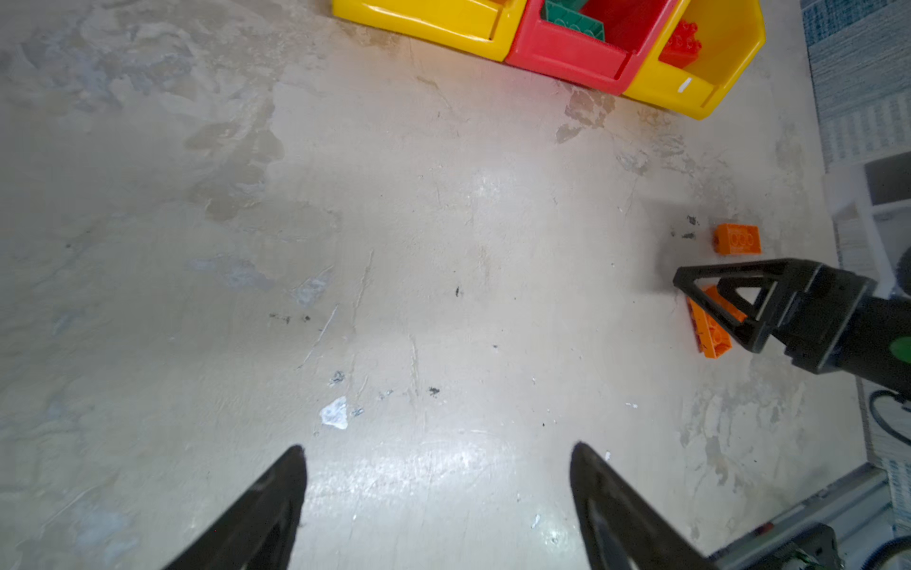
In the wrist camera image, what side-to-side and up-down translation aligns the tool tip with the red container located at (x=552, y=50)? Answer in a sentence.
Pointing the fingers straight at the red container located at (x=552, y=50) calls for a shift of 8.9 cm to the right and 12.1 cm up.
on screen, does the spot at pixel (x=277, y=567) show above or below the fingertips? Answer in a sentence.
In the 2D image, the spot at pixel (x=277, y=567) is below the fingertips.
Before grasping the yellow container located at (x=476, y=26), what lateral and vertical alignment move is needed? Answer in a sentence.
Relative to where the gripper currently aims, the yellow container located at (x=476, y=26) lies 2.9 cm to the right and 13.1 cm up.
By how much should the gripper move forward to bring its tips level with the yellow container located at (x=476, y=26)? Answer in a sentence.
Only counting the approach direction, the yellow container located at (x=476, y=26) is forward of the fingertip plane by 19.8 cm.
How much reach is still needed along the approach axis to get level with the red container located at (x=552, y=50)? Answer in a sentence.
Looking down the gripper's axis, the fingertips are behind the red container located at (x=552, y=50) by 21.8 cm.
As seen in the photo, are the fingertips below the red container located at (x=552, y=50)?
Yes.
